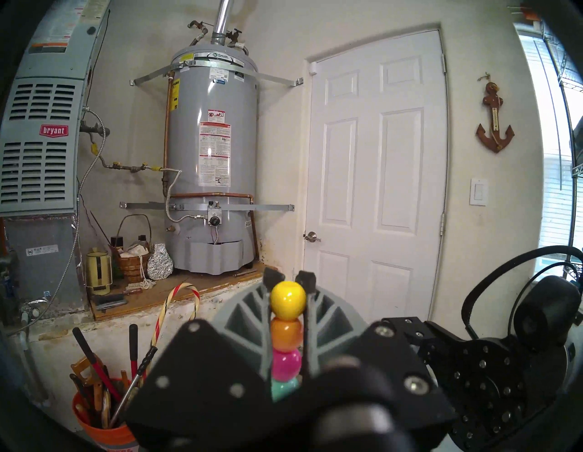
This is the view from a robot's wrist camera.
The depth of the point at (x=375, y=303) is 1223 millimetres.
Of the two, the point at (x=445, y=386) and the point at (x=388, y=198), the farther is the point at (x=388, y=198).
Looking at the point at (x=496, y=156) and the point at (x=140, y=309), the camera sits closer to the point at (x=496, y=156).
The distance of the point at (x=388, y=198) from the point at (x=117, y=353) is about 1497 millimetres.
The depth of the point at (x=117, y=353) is 823 millimetres.
